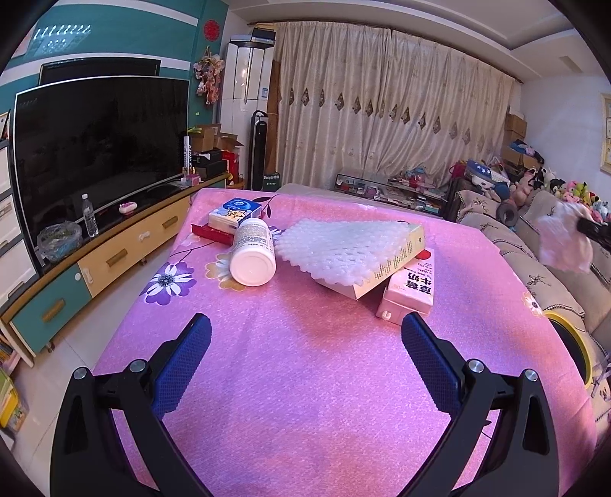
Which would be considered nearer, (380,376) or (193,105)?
(380,376)

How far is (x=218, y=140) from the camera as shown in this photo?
1873 millimetres

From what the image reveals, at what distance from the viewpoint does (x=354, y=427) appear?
127mm

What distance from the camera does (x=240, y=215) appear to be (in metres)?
0.32

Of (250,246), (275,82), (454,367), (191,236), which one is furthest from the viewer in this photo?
(275,82)

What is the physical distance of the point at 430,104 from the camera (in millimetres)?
2000

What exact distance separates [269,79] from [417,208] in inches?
82.93

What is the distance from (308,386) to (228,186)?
2198 mm

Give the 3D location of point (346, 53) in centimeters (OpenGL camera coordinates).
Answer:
(49.3, 227.3, -193.9)

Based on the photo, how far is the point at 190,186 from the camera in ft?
5.16

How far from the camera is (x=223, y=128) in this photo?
2.10 meters

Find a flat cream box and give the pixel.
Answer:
(397, 264)

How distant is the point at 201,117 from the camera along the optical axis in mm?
1934

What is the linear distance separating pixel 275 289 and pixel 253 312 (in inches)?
1.53

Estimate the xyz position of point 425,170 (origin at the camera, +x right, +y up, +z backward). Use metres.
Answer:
(1.462, 0.979, -2.433)

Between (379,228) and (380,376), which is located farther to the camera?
(379,228)

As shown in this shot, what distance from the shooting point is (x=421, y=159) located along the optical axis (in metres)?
2.38

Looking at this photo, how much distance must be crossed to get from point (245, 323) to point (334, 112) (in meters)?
2.78
